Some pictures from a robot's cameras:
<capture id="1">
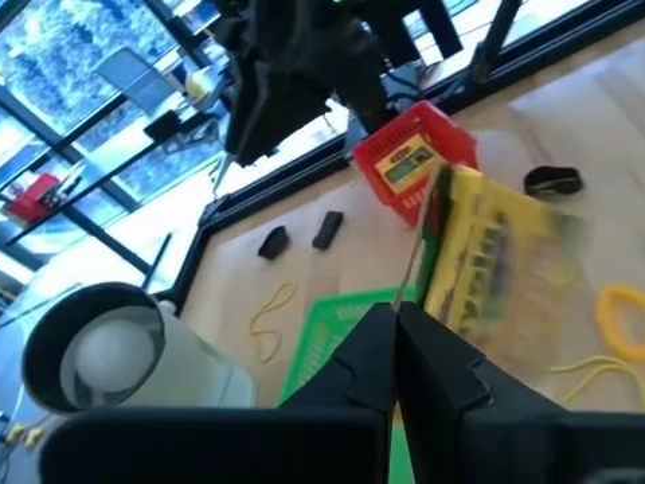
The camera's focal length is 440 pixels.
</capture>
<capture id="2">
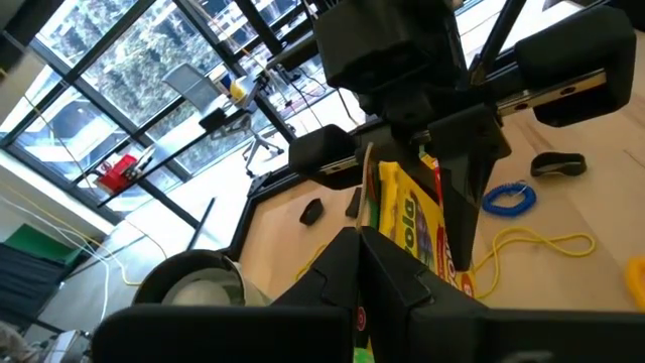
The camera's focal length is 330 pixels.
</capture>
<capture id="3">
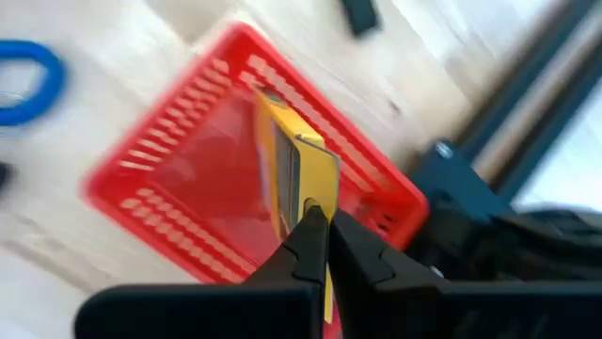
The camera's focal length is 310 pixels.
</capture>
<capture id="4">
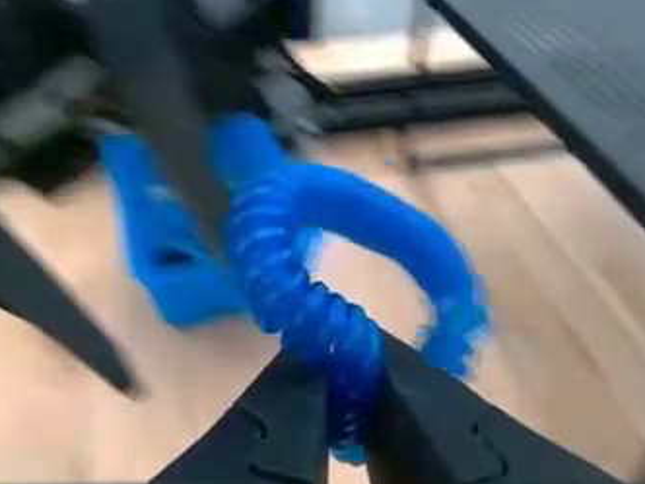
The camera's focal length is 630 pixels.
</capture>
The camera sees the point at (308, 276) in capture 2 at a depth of 70 millimetres.
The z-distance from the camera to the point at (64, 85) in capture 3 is 177 millimetres.
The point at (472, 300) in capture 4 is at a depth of 110 millimetres.
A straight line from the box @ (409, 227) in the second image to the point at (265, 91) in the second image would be 2317 millimetres long.
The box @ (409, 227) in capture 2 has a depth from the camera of 131 millimetres.
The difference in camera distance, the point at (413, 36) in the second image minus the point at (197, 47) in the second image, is -2942 millimetres.
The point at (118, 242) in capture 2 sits 3994 millimetres from the camera.
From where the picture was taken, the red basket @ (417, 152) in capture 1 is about 531 millimetres away.
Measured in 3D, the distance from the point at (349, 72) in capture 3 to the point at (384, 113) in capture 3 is 42 millimetres.
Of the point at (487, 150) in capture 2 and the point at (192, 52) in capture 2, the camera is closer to the point at (487, 150) in capture 2.
